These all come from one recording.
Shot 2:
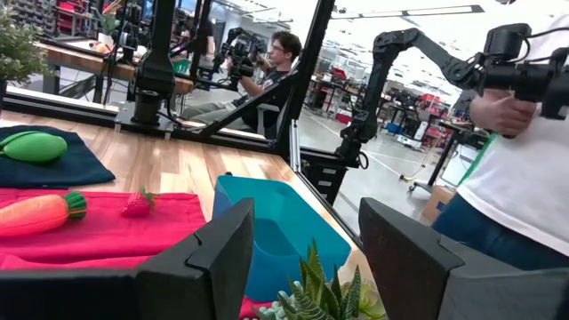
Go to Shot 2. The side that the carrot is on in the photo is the left.
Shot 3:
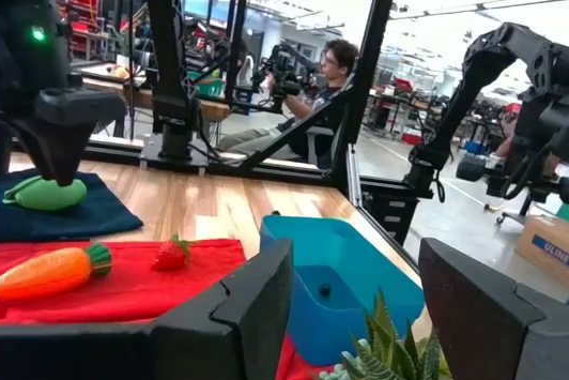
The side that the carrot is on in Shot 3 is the left.
